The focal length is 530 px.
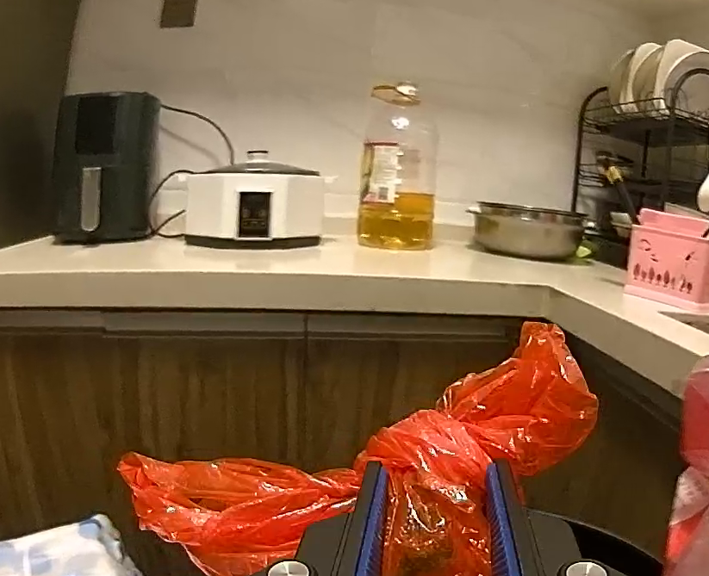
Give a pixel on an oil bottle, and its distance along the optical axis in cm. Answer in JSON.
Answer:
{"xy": [398, 170], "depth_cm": 102.1}

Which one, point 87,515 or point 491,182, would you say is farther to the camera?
point 491,182

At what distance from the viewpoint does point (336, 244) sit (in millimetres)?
1021

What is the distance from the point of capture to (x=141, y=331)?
695 mm

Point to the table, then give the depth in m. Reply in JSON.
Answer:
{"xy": [239, 269], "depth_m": 0.698}

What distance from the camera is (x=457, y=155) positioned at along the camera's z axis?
124.9cm

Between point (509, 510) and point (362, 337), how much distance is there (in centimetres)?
64.2

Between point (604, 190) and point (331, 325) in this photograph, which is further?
point (604, 190)

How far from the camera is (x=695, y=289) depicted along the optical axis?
0.63 metres

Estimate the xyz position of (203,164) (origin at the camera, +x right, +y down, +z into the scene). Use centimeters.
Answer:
(-35.7, -29.1, 117.7)

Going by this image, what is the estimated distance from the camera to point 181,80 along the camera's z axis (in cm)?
114.7

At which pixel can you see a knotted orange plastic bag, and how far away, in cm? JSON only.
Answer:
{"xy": [437, 533], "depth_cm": 10.7}

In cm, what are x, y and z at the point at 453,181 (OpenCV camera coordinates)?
(23.6, -26.5, 125.8)

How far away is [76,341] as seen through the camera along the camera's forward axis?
2.249 feet

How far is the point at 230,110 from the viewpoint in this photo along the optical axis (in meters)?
1.17

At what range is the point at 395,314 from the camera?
2.392 feet

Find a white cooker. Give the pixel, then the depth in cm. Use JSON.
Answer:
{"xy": [256, 208], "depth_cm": 90.6}

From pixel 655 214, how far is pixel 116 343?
2.704 feet

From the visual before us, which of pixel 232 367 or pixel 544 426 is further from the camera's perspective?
pixel 232 367

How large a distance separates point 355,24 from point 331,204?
45.2cm

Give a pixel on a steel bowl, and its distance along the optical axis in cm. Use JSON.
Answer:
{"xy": [531, 228], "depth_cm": 104.7}

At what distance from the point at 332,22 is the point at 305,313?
2.664 ft
